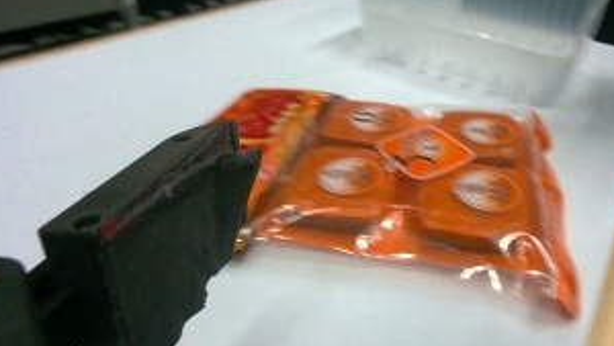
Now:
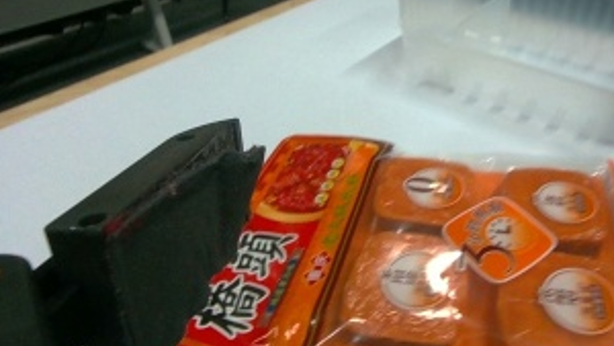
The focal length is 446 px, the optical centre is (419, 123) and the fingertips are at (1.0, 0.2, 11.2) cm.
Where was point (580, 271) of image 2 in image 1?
[491, 173]
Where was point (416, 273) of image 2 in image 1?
[351, 172]
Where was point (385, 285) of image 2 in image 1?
[323, 180]
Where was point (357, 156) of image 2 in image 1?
[311, 102]
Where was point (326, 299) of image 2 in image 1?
[271, 191]
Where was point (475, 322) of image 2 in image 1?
[397, 204]
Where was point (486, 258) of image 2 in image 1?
[413, 164]
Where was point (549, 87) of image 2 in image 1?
[486, 54]
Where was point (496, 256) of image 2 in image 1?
[422, 163]
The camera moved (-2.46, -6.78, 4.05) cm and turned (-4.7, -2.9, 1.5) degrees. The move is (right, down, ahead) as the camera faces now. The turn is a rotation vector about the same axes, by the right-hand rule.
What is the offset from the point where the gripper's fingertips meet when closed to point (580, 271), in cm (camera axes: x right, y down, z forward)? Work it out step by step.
In image 1: (491, 173)
Lens distortion: small
With the camera's turn undone = (491, 173) rotated by (4.7, 2.9, -1.5) degrees = (515, 134)
Disparity in y = 134 - 271 = -137 px
Pixels from centre = 134 - 123 = 11 px
Depth = (focal length × move down - pixels from centre × move ahead) / disparity = (446 × (-6.78) - 11 × 4.05) / (-137) = (-3023.88 - 44.55) / (-137) = -3068.43 / (-137) = 22.4 cm
Right of the camera = (x - centre x) × depth / focal length = (580 - 419) × 22.4 / 446 = 8.1 cm
Down from the camera = (y - centre y) × depth / focal length = (271 - 123) × 22.4 / 446 = 7.4 cm
From the fingertips = (right, down, depth) - fingertips = (8.1, 7.4, 22.4) - (1.0, 0.2, 11.2) = (7.1, 7.2, 11.2) cm
Between the fingers? no
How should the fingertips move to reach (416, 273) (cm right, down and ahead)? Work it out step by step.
In image 1: (351, 172)
Lens distortion: small
With the camera's turn undone = (351, 172) rotated by (4.7, 2.9, -1.5) degrees = (375, 136)
Disparity in y = 136 - 273 = -137 px
Pixels from centre = 136 - 123 = 13 px
Depth = (focal length × move down - pixels from centre × move ahead) / disparity = (446 × (-6.78) - 13 × 4.05) / (-137) = (-3023.88 - 52.65) / (-137) = -3076.53 / (-137) = 22.5 cm
Right of the camera = (x - centre x) × depth / focal length = (416 - 419) × 22.5 / 446 = -0.2 cm
Down from the camera = (y - centre y) × depth / focal length = (273 - 123) × 22.5 / 446 = 7.6 cm
From the fingertips = (right, down, depth) - fingertips = (-0.2, 7.6, 22.5) - (1.0, 0.2, 11.2) = (-1.2, 7.4, 11.3) cm
Between the fingers? no
